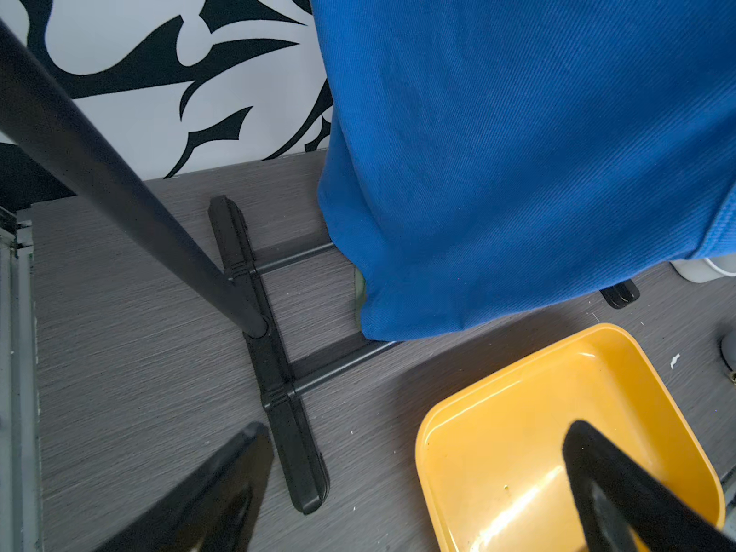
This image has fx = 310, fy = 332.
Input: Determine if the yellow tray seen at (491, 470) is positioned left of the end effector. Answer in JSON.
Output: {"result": false}
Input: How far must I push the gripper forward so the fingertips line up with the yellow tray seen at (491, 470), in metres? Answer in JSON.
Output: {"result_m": 0.18}
